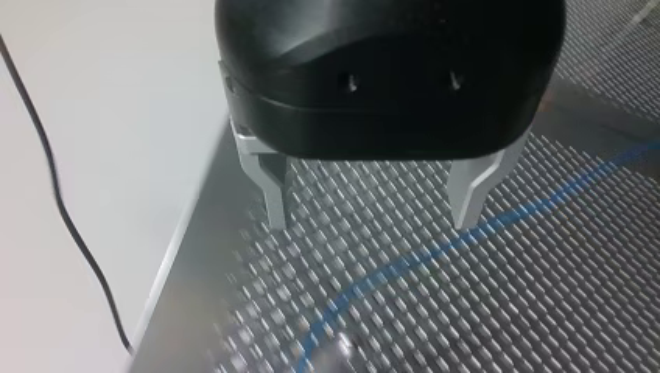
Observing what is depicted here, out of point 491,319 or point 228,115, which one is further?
point 228,115

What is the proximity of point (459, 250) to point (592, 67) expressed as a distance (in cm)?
44.1

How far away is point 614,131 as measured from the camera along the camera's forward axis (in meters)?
0.643

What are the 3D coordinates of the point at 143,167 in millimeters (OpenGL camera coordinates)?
(-167, 30, -413)

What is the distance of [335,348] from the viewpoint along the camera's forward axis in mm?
374

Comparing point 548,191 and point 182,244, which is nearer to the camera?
point 182,244

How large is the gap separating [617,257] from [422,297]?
0.828 ft

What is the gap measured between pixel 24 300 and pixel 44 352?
0.040 meters

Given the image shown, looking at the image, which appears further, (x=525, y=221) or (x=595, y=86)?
(x=595, y=86)

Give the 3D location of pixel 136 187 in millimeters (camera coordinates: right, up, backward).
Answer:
(-168, 12, -400)

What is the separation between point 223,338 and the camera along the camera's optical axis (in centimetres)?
35.4

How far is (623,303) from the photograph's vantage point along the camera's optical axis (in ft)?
1.599

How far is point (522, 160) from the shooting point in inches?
21.91

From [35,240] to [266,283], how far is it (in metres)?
0.174

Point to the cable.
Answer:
[405, 264]

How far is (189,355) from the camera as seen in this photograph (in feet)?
1.118

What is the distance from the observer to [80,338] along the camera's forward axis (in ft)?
1.072

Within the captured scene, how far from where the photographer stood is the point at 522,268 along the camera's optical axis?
0.473 m
